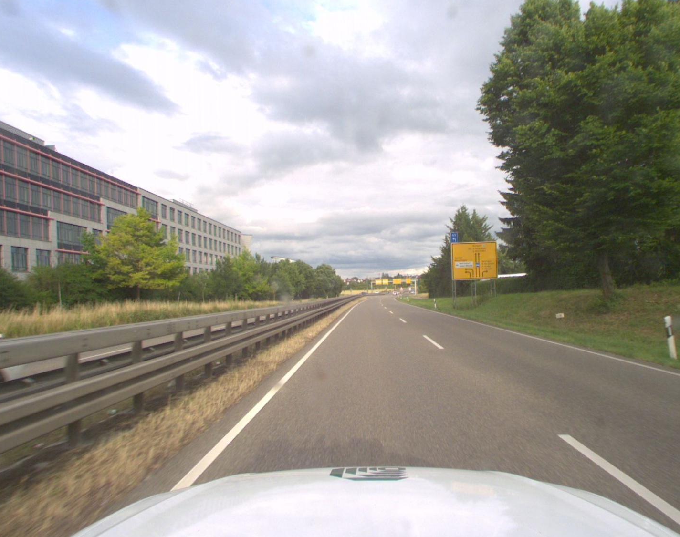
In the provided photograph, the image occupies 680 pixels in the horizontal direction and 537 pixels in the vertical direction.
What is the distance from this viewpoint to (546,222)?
70.2ft

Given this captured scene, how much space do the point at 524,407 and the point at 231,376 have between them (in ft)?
16.7

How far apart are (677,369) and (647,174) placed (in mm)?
9577

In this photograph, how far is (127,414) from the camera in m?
5.88

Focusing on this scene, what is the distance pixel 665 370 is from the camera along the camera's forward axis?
8.32 meters

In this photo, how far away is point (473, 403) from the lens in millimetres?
6171

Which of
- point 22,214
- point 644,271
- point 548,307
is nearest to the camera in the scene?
point 548,307

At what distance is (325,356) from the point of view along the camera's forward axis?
1125 cm

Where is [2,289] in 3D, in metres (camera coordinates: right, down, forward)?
(-23.88, 1.54, 34.15)

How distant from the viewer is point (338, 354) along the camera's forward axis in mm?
11600

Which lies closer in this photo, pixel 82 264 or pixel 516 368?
pixel 516 368

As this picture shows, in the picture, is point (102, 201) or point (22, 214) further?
point (102, 201)

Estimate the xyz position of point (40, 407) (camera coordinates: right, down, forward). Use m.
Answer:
(-2.30, 1.07, 3.66)

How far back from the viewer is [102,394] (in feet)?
15.0

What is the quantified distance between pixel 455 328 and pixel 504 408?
13.6 metres

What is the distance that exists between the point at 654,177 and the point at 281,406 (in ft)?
51.5

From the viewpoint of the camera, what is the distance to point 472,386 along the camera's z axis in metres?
7.24

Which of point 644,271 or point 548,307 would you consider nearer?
point 548,307

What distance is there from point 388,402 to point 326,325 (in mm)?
15830

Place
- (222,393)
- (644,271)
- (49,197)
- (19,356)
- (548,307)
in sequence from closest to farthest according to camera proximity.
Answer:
1. (19,356)
2. (222,393)
3. (548,307)
4. (644,271)
5. (49,197)

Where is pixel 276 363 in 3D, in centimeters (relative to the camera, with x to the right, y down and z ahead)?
(-134, 205, 1005)

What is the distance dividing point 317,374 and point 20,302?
34.8 metres

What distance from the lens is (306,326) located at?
21.6 metres
